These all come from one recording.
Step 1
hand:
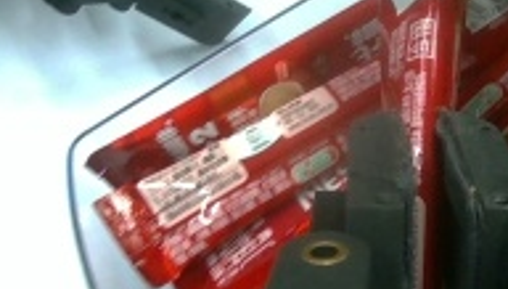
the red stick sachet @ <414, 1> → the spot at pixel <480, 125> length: 3.1 cm.
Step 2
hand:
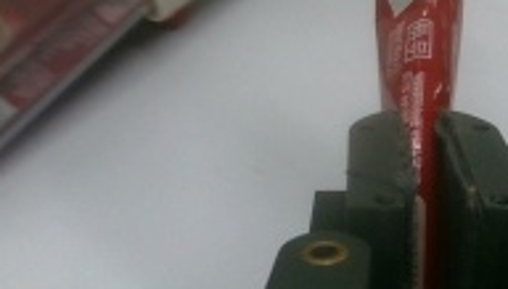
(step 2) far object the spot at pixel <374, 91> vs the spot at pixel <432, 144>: The spot at pixel <374, 91>.
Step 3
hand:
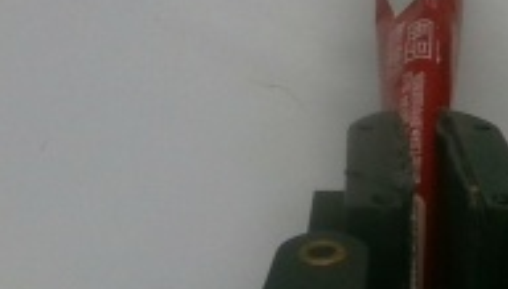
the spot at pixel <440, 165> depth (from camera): 8.7 cm.
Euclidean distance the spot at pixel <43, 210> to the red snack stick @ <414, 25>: 8.9 cm.
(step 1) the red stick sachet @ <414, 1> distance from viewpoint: 10.7 cm.
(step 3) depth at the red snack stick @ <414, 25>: 9.9 cm.
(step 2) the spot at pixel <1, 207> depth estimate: 21.3 cm.
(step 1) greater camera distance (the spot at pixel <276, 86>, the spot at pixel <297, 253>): The spot at pixel <276, 86>.
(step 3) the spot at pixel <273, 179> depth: 13.2 cm.
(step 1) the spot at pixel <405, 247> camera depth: 7.5 cm.
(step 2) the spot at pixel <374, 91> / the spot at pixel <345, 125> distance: 2.0 cm.
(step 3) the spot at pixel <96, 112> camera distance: 14.6 cm.
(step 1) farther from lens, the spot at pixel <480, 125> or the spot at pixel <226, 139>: The spot at pixel <226, 139>.
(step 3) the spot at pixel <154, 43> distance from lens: 15.4 cm.
